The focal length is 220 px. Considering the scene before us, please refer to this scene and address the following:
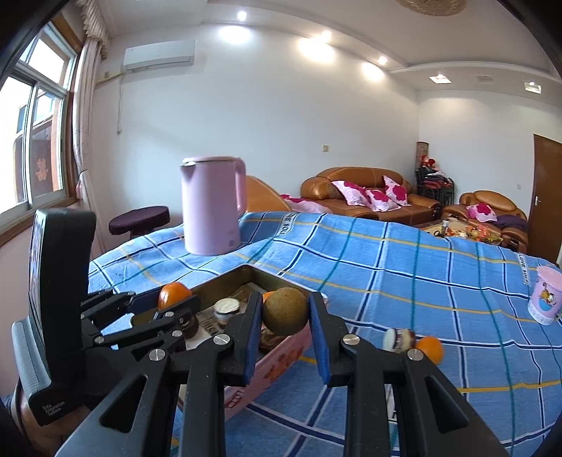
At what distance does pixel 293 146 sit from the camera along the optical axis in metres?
2.464

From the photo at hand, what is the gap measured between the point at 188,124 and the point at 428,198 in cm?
356.6

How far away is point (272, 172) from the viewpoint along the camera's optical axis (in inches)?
96.87

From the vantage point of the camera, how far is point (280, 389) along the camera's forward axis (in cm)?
17.7

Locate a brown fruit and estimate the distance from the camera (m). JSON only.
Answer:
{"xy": [285, 311], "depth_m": 0.108}

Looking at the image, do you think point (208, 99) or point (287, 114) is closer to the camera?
point (208, 99)

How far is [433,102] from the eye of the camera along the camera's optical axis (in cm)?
289.1

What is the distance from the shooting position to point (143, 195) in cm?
187.9

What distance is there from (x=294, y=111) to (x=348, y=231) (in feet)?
7.986

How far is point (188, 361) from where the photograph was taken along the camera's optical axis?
0.065 m

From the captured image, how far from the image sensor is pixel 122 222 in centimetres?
143.3

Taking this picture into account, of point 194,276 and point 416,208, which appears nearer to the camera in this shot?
point 194,276

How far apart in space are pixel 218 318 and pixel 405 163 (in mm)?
4312

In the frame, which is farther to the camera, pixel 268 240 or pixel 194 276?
pixel 268 240

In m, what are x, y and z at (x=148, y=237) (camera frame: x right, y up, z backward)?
(-0.347, 0.013, -0.475)

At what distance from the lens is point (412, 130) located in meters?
3.342

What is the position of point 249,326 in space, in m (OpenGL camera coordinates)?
(-0.014, -0.035, -0.085)

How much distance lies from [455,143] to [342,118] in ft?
7.954
